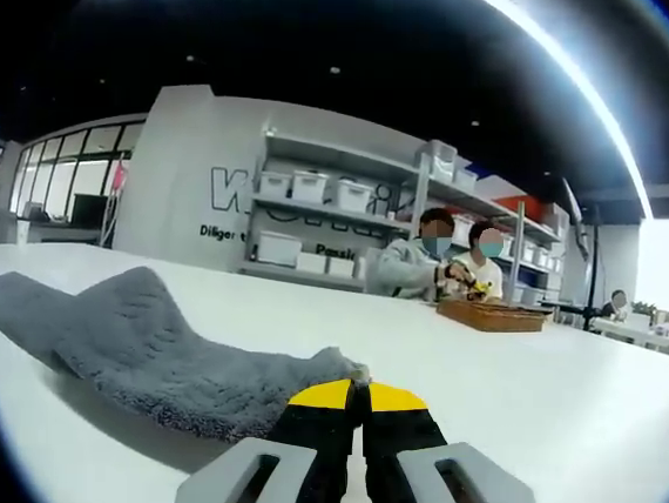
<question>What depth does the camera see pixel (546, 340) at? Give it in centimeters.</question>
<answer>Around 48.8 cm.</answer>
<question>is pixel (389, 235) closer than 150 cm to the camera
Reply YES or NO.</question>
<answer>NO.</answer>
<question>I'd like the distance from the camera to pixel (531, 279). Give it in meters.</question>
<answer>3.110 m, roughly.</answer>
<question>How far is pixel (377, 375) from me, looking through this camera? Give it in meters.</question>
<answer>0.260 m or so.</answer>
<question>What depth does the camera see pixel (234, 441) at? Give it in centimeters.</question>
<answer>The camera is 10.2 cm from pixel (234, 441).</answer>
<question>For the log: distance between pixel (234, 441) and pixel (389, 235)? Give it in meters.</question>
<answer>Around 2.740 m.</answer>
